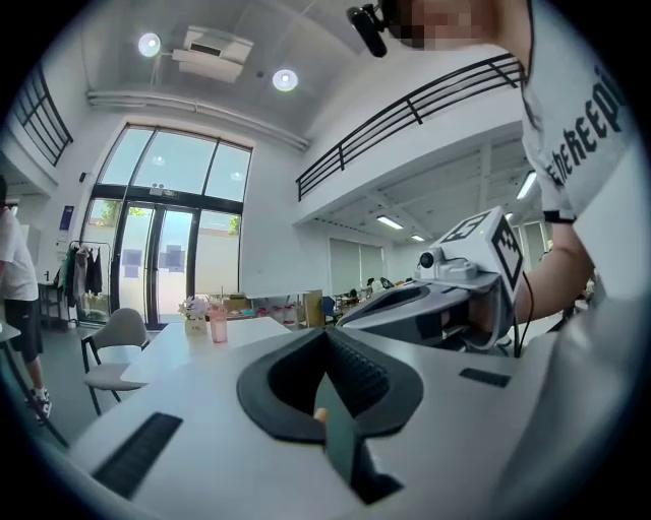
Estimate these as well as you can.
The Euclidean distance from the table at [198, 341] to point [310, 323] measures 3.04m.
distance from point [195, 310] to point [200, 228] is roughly 2.90m
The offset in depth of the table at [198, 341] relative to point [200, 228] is -2.12m.
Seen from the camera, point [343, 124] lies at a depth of 2.79m.
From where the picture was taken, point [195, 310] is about 0.63m away.
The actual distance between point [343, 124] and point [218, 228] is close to 3.58m.
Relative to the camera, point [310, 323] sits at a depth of 3.35m.
